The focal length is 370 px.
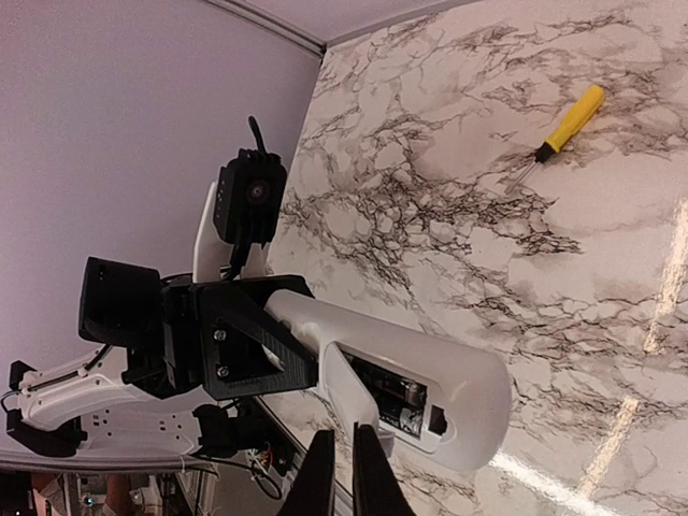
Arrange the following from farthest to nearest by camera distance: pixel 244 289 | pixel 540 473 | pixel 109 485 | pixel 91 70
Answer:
pixel 109 485
pixel 91 70
pixel 540 473
pixel 244 289

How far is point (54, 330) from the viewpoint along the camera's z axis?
21.58 inches

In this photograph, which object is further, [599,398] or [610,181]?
[610,181]

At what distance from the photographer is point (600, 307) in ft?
0.854

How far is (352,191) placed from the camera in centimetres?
54.9

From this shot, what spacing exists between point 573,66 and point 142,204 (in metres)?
0.694

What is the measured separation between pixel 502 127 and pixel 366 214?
8.81 inches

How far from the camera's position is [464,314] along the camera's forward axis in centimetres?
36.9

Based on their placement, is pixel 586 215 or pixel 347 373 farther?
pixel 586 215

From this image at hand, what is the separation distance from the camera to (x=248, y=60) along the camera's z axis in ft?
2.231

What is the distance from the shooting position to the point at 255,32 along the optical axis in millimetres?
671

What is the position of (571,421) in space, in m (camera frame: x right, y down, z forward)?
(0.208, 0.147, 0.258)

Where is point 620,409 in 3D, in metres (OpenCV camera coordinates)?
(0.237, 0.128, 0.226)

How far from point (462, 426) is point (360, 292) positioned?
39.6cm

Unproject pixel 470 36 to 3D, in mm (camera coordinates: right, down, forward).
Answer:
(178, -289, 410)

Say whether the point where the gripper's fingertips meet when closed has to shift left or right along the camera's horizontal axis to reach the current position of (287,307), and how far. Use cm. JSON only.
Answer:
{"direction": "left", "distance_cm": 2.7}

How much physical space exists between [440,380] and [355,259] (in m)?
0.411

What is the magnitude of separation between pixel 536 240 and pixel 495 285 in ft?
0.205

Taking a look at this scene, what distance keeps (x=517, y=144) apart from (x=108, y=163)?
63.9 cm

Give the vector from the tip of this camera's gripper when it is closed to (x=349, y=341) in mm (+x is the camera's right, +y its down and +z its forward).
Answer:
(3, -17, 50)

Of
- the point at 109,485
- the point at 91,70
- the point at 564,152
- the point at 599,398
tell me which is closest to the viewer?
the point at 599,398

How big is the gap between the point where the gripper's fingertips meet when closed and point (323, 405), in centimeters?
45.7

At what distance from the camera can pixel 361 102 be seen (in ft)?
1.863

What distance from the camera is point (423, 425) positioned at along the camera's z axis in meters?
0.114

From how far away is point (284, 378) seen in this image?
0.543ft

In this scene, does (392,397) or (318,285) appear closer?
(392,397)

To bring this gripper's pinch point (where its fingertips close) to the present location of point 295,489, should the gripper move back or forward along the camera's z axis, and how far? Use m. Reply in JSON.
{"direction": "back", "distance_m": 0.025}
